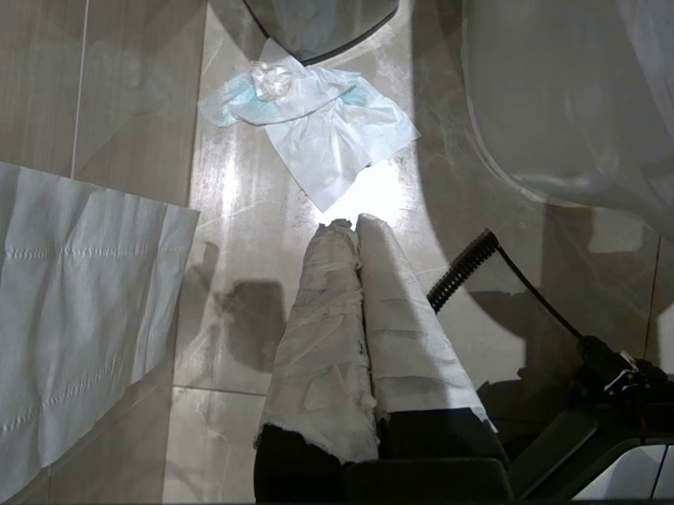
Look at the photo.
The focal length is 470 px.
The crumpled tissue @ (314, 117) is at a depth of 577 mm.
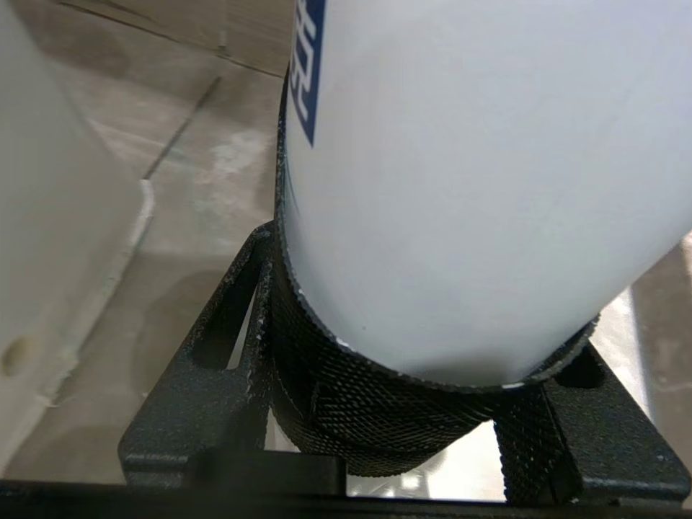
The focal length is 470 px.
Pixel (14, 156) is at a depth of 159 mm.
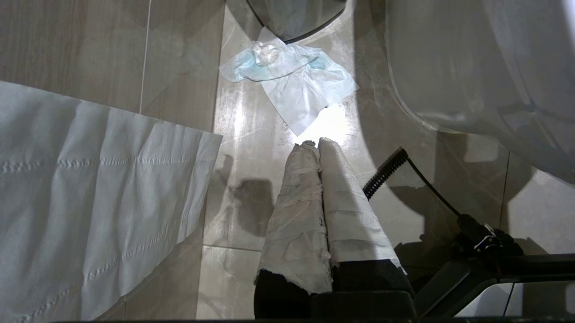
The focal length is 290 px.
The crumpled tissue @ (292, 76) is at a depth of 573 mm.
